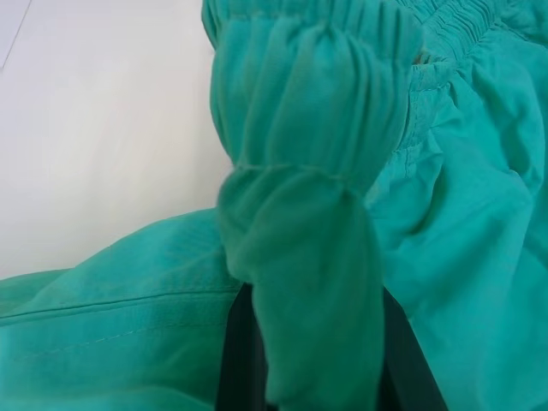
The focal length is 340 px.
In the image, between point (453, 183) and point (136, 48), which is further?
point (136, 48)

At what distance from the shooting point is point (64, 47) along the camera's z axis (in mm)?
231

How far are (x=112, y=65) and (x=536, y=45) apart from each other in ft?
0.751

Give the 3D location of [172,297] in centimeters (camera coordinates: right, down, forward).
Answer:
(-2.8, 2.5, 9.3)

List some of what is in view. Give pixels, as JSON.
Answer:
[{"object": "gathered waistband", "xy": [310, 103]}]

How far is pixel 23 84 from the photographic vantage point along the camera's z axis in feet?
0.726

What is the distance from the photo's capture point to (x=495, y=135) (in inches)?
4.97

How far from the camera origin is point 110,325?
0.094 m

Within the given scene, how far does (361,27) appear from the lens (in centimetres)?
7.1

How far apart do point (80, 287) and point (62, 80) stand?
178 millimetres

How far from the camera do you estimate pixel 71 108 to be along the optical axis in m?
0.207

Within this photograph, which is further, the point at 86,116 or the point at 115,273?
the point at 86,116

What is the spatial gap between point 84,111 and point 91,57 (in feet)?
0.150

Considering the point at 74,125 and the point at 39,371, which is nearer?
the point at 39,371

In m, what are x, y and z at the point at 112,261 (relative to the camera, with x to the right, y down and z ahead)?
(-0.050, 0.017, 0.104)

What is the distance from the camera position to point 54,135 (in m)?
0.200

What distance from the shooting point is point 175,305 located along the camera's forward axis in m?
0.093

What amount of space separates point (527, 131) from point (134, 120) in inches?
7.53
